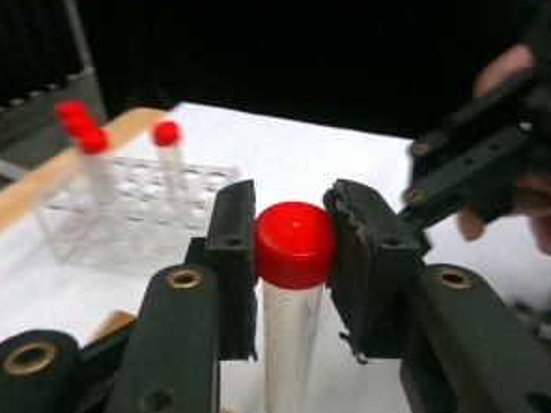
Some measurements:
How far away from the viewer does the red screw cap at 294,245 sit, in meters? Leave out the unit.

0.085

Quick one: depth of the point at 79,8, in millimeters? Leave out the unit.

1252

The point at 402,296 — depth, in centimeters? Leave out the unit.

7.2

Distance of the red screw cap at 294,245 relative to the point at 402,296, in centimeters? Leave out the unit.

2.4

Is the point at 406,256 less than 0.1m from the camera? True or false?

true

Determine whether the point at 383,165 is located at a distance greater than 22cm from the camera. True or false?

true

